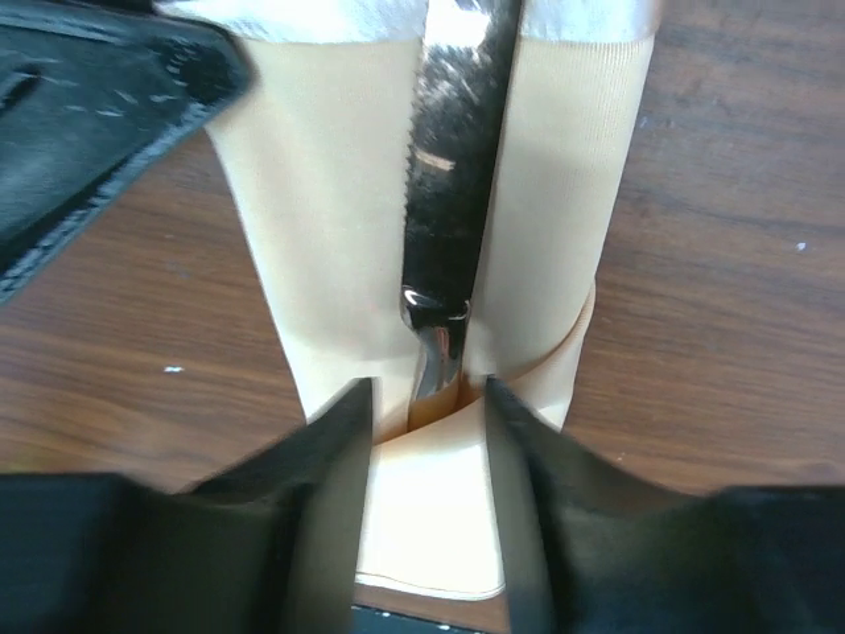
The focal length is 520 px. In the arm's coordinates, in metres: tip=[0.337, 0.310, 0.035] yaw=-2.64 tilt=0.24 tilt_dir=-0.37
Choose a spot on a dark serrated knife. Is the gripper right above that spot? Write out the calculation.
Dark serrated knife: pixel (470, 33)
Going straight down, the gripper lands at: (430, 378)
Offset right in the picture ≈ 0.009 m
Offset up in the picture ≈ 0.091 m
Picture right, in the arm's axes = (cos(yaw), sin(yaw)) = (cos(-2.64), sin(-2.64)) = (-0.877, -0.481)
Picture up, in the arm's axes = (-sin(yaw), cos(yaw)) = (0.481, -0.877)
Move = offset right × picture right + offset up × picture up = 0.009 × (-0.877, -0.481) + 0.091 × (0.481, -0.877) = (0.036, -0.084) m
Target = tip + move = (0.337, 0.310) + (0.036, -0.084) = (0.373, 0.226) m
Distance to move = √(0.036² + (-0.084)²) = 0.091 m
Lined up (within 0.02 m)? 0.091 ≥ 0.02, so no
